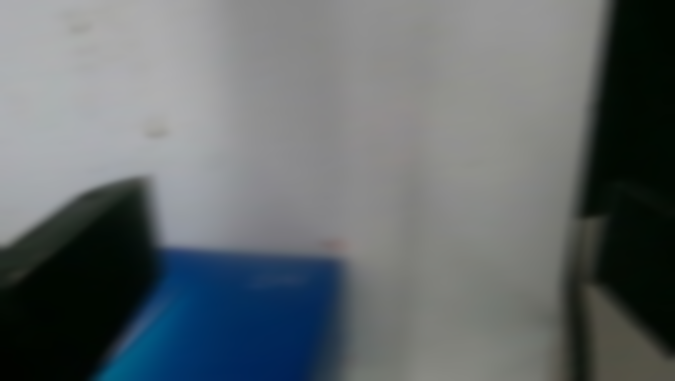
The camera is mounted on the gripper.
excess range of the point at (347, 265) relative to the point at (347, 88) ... 4.7 centimetres
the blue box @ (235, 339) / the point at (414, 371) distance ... 15.4 centimetres
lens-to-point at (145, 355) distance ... 22.2 centimetres
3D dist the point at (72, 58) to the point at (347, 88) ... 17.5 centimetres
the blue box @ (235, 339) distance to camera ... 23.1 centimetres
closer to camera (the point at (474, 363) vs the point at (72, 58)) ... The point at (72, 58)
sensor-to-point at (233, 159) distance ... 28.0 centimetres
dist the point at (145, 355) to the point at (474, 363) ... 21.6 centimetres
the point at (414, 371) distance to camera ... 32.5 centimetres
